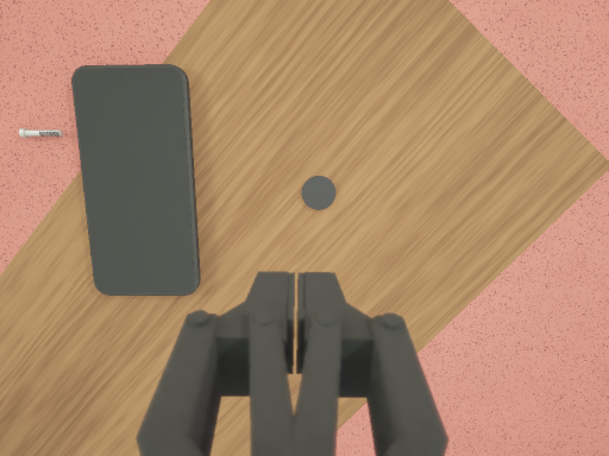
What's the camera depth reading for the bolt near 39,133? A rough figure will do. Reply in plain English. Its depth is about 24 centimeters.
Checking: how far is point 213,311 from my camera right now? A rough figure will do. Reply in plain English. Somewhere near 27 centimeters.
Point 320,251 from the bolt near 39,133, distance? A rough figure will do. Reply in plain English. That's roughly 19 centimeters.
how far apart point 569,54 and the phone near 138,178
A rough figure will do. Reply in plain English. I'd say 27 centimeters.
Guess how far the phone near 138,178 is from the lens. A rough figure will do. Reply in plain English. 24 centimeters.
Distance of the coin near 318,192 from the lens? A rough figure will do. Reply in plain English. Depth: 25 centimeters.
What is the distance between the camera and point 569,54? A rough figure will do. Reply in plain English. Around 23 centimeters.
